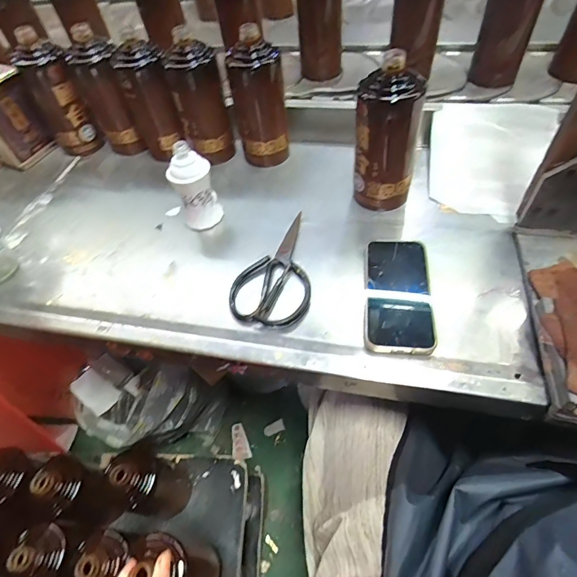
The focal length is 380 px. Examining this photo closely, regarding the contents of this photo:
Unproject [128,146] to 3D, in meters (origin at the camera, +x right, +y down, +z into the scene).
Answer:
(-0.287, -0.254, 0.686)

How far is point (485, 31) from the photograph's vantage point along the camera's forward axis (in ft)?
2.14

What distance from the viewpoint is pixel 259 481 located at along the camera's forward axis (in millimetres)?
852

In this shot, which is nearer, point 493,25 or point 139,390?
point 493,25

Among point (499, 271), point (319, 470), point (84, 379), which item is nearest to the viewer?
point (499, 271)

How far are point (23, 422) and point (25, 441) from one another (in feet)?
0.22

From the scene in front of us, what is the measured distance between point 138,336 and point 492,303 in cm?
41.4

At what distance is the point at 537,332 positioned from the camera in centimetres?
40.7

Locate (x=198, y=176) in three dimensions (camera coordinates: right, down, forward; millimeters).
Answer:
(-120, -149, 507)

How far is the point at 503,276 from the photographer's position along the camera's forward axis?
1.495ft

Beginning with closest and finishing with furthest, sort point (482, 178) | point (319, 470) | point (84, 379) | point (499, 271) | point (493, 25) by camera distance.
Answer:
point (499, 271), point (319, 470), point (482, 178), point (493, 25), point (84, 379)

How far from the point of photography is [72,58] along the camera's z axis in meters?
0.57

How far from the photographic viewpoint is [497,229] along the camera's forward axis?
520 mm

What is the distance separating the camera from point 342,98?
2.219 feet

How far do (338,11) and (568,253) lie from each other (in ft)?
1.72

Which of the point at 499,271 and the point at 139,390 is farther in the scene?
the point at 139,390

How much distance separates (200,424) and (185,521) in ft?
1.24

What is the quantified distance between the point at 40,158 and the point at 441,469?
32.29 inches

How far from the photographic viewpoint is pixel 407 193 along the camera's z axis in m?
0.54

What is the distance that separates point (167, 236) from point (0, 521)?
1.529ft

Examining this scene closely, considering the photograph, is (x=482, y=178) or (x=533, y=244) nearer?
(x=533, y=244)

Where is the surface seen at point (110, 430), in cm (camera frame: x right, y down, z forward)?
(-39.0, 31.3, 84.0)

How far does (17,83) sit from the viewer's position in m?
0.61
